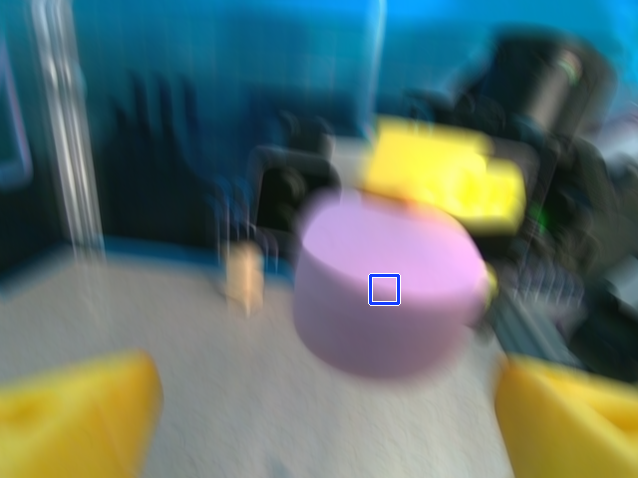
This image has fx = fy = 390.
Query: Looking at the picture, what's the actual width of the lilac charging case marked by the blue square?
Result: approximately 3.9cm
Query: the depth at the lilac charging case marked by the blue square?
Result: approximately 7.1cm
